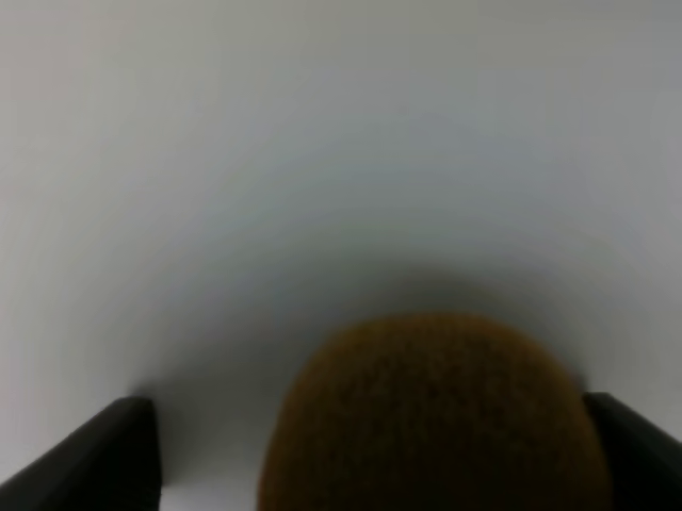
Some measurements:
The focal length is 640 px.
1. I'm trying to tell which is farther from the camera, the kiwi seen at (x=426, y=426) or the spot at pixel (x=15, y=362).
The spot at pixel (x=15, y=362)
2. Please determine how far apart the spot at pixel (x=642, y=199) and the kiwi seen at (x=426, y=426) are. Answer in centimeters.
5.9 cm
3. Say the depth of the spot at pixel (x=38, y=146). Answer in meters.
0.113 m
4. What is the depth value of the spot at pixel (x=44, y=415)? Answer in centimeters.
12.6 cm
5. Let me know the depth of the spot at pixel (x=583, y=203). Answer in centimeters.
11.9 cm
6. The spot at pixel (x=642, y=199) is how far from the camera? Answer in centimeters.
11.9 cm
